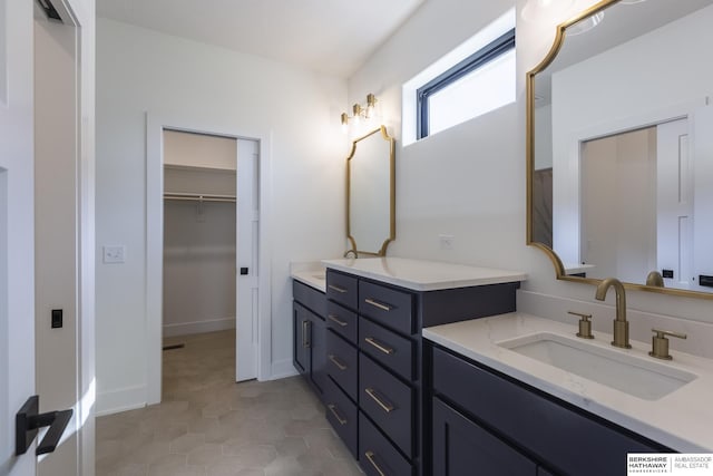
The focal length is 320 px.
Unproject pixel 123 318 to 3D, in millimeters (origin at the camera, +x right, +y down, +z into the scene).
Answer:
(-1650, 567, 2254)

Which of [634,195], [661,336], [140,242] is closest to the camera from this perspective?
[661,336]

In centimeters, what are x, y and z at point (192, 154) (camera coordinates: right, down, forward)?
(-189, -96, 366)

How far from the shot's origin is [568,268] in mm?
1296

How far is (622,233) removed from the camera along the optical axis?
3.73ft

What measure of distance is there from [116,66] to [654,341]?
3252 millimetres

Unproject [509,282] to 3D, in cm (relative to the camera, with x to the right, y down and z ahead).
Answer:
(69, 20, 144)

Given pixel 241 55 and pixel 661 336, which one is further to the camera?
pixel 241 55

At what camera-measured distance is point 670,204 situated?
1015 millimetres

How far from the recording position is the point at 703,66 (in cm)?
93

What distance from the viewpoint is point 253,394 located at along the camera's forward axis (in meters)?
2.46

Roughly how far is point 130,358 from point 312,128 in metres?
2.29

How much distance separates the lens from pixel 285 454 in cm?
178

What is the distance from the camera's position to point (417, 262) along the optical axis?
203 cm

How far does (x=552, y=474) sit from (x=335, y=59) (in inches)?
115

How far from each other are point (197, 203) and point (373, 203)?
2.35 metres

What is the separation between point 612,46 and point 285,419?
254cm

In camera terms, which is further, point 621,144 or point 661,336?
point 621,144

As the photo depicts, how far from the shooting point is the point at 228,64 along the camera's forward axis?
2.57 meters

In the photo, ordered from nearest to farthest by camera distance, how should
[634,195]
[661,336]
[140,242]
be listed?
[661,336]
[634,195]
[140,242]

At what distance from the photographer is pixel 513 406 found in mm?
852

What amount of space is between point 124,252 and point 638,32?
296cm
